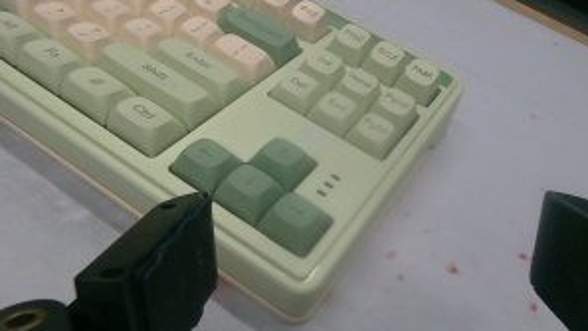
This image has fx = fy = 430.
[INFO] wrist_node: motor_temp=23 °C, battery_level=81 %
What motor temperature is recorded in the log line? 23 °C
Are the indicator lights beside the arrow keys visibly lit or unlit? They appear unlit.
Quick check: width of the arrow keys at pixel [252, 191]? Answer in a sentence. My estimate is 1.7 centimeters.
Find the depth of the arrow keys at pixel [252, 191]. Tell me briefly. Around 14.2 centimeters.
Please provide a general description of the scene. A keyboard with a pale green case and keycaps in green and pale peach rests on a light surface marked with small reddish spots. Two black gripper jaws are visible at the lower left and right edges of the image.
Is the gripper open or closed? The gripper is open.
